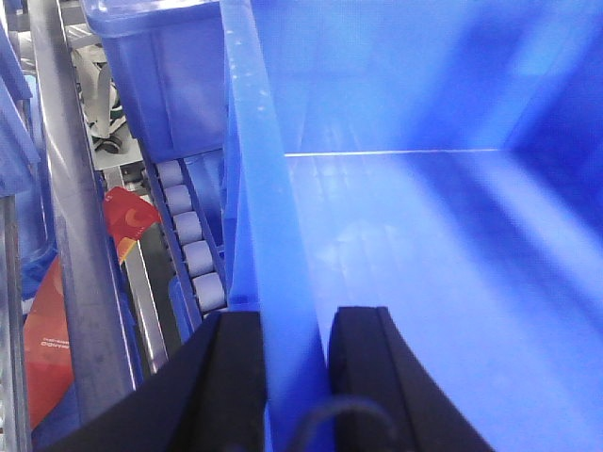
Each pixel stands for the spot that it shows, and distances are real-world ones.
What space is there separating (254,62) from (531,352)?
246 mm

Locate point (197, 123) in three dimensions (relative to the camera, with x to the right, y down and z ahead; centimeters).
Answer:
(-9.4, -8.2, 47.1)

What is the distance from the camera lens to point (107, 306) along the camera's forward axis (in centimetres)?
36.1

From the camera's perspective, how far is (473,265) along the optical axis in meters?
0.337

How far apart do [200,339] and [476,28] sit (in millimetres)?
307

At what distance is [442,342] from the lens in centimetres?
29.4

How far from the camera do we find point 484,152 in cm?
42.1

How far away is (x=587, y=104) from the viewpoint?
370 mm

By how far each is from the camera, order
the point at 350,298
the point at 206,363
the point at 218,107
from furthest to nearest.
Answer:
the point at 218,107 > the point at 350,298 > the point at 206,363

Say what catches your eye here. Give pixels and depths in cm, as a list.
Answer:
- blue bin (405, 236): 34.5 cm

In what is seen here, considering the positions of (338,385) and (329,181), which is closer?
(338,385)

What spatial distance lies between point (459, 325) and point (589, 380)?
0.256ft

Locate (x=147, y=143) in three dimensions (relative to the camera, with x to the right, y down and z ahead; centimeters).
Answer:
(-14.8, -6.4, 48.4)

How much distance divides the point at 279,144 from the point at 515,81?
27.3 cm

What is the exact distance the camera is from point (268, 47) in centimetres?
30.8

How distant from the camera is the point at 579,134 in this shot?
0.390 m

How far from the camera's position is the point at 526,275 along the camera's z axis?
0.334m

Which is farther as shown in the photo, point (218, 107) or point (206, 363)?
point (218, 107)
